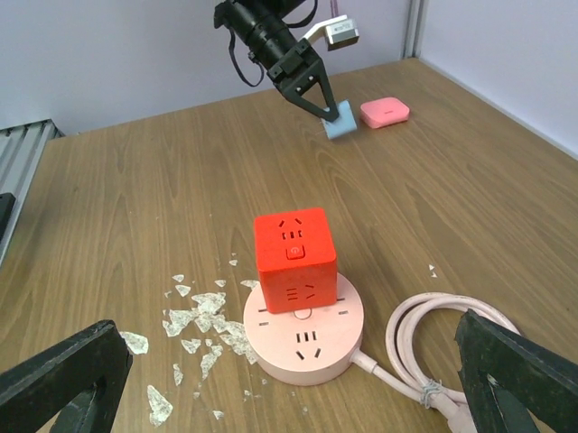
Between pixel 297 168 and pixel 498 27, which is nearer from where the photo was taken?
pixel 297 168

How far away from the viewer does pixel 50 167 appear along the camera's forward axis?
0.538m

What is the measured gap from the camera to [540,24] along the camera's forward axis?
1.532 ft

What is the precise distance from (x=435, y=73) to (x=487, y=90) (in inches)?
3.93

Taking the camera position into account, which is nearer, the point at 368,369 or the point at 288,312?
the point at 368,369

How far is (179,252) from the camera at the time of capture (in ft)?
1.287

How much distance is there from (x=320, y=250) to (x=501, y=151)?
13.81 inches

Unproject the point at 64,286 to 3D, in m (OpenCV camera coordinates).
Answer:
(-0.240, 0.073, 0.372)

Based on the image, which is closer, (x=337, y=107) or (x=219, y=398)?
(x=219, y=398)

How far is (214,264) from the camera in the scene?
375 mm

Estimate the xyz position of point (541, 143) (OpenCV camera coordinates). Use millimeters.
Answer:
(338, -100, 471)

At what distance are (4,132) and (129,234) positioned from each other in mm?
423

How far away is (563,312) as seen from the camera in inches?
11.97

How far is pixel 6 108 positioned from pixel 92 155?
21.3 cm

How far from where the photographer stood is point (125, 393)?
28.8 centimetres

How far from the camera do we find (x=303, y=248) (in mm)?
264

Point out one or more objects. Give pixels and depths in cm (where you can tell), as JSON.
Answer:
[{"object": "pink cable", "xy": [433, 356]}, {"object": "round pink socket", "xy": [307, 347], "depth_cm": 27.2}, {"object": "red plastic cube plug", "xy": [293, 260], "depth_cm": 25.7}]

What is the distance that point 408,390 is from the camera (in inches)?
10.23
